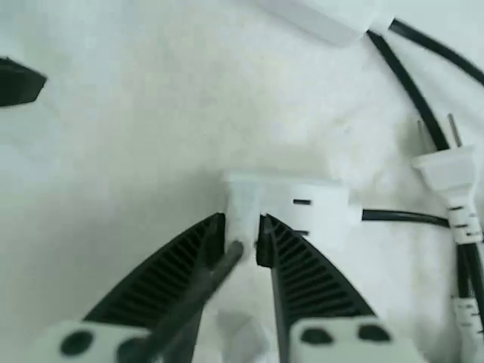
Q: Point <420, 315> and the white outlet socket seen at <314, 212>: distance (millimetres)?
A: 62 millimetres
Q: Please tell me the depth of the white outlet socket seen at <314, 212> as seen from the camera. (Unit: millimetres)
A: 134 millimetres
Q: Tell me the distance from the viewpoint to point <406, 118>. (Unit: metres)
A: 0.142 metres
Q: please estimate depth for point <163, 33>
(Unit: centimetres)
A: 14.0 centimetres
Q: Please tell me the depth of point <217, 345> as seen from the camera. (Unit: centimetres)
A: 13.9 centimetres
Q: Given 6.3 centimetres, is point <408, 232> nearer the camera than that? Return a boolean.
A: False
